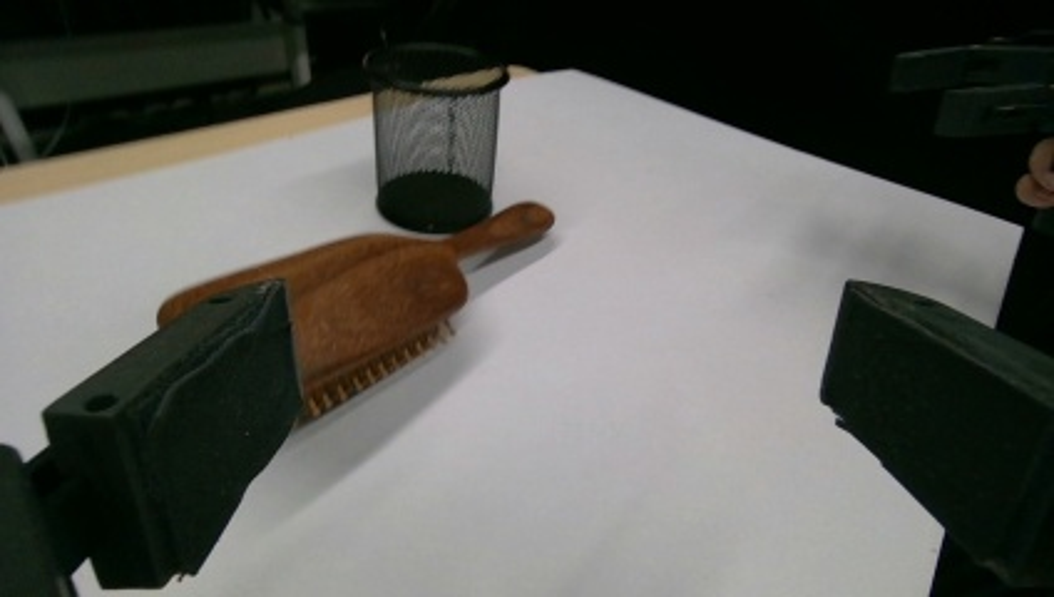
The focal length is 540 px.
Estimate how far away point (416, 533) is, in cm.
20.3
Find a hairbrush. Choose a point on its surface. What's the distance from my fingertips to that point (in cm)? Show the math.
Where the fingertips would meet: at (573, 334), depth ≈ 11.4 cm
Hairbrush: at (361, 292), depth ≈ 23.8 cm
Ahead = object depth - fingertip depth = 23.8 - 11.4 = 12.4 cm
Right of the fingertips ≈ -8.3 cm
Down from the fingertips ≈ -1.0 cm
Distance = √(ahead² + right² + down²) = √(12.4² + (-8.3)² + (-1.0)²) = 15.0 cm
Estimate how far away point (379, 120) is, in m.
0.33
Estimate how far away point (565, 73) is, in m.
0.68
